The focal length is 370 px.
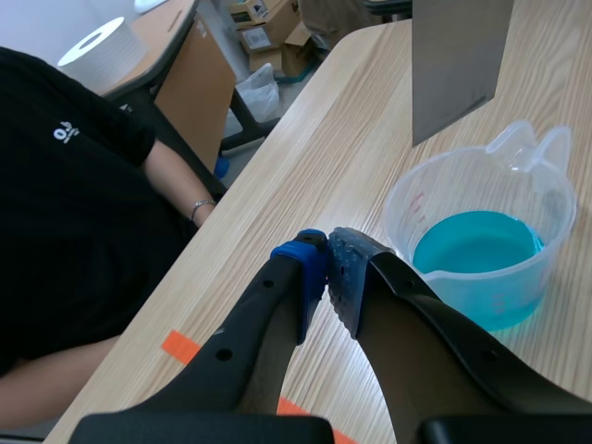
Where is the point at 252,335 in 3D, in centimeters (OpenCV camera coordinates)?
(-0.9, 2.1, 7.2)

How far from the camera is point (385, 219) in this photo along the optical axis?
212mm

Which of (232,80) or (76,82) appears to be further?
(232,80)

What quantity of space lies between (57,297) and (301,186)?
14.32 inches

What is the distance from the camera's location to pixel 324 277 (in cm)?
12.4

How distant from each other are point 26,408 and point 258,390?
54.5 cm

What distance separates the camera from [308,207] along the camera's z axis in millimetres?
375

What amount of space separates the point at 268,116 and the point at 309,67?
1.377ft

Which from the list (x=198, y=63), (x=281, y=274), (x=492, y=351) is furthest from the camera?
(x=198, y=63)

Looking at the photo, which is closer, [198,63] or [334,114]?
[334,114]

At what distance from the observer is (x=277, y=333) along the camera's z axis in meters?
0.083

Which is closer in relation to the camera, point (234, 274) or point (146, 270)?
point (234, 274)

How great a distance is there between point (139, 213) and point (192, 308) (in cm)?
27.8

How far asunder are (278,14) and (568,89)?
5.741ft

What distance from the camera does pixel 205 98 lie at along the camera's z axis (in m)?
1.272

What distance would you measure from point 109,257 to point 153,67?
660mm

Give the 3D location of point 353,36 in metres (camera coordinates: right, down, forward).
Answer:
(0.087, -0.304, 0.568)

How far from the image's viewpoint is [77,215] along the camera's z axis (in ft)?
1.650

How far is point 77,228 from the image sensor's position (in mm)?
500

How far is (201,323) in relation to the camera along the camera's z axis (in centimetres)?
34.1

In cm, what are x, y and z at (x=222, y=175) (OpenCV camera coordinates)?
(-36.9, -26.5, 177.5)

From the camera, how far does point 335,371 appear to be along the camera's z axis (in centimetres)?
25.9

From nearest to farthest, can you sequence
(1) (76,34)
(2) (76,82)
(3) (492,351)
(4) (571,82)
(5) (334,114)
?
(3) (492,351)
(4) (571,82)
(5) (334,114)
(2) (76,82)
(1) (76,34)
